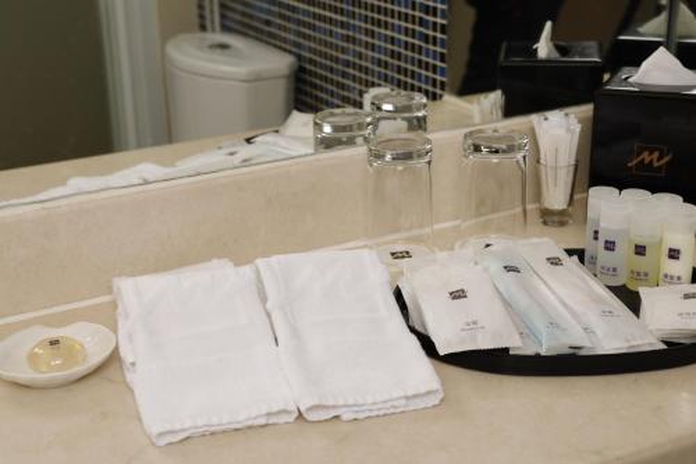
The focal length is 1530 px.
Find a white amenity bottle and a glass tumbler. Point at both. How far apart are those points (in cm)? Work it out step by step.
White amenity bottle: at (595, 223), depth ≈ 135.2 cm
Glass tumbler: at (400, 197), depth ≈ 141.0 cm
Offset across the image ≈ 17.2 cm
Depth offset = 141.0 - 135.2 = 5.8 cm
Total distance = sqrt(offset across the image^2 + depth offset^2) = sqrt(17.2^2 + 5.8^2) = 18.2 cm
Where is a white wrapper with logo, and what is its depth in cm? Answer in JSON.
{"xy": [586, 300], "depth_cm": 125.9}
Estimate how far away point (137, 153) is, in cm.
134.9
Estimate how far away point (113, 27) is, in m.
1.31
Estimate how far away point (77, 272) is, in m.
1.31
